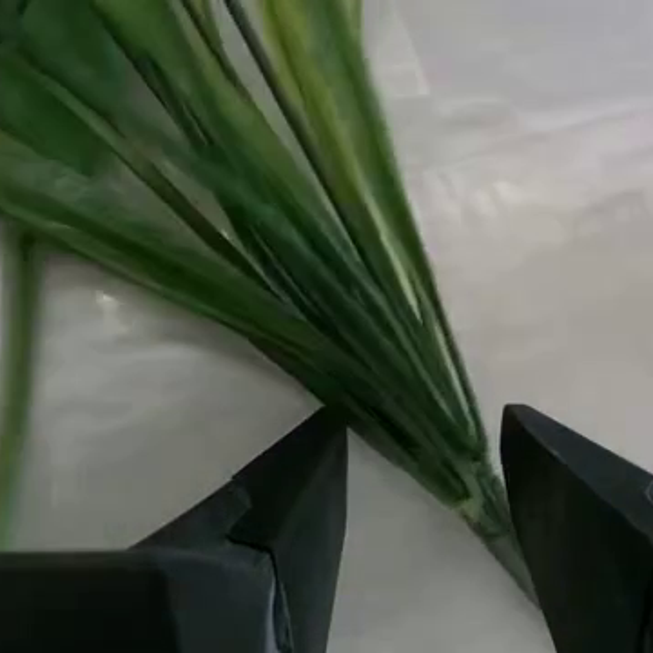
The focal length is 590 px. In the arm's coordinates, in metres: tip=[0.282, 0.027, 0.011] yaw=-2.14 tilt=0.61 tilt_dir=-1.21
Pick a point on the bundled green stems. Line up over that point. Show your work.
Bundled green stems: at (383, 354)
Spot straight below the gripper: (406, 432)
Offset right in the picture ≈ -0.006 m
Offset up in the picture ≈ 0.015 m
Picture right, in the arm's axes = (cos(yaw), sin(yaw)) = (cos(-2.14), sin(-2.14)) = (-0.539, -0.842)
Picture up, in the arm's axes = (-sin(yaw), cos(yaw)) = (0.842, -0.539)
Move = offset right × picture right + offset up × picture up = -0.006 × (-0.539, -0.842) + 0.015 × (0.842, -0.539) = (0.016, -0.003) m
Target = tip + move = (0.282, 0.027) + (0.016, -0.003) = (0.298, 0.024) m
Length of the move = √(0.016² + (-0.003)²) = 0.016 m
Lined up before the move (within 0.02 m)? 0.016 < 0.02, so yes
